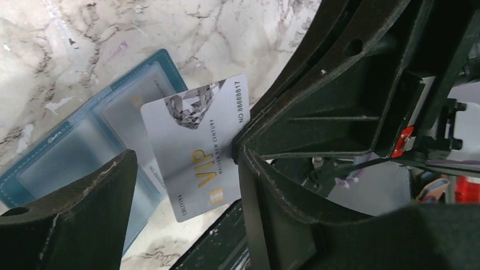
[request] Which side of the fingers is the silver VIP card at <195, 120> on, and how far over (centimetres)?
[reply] right 0.3
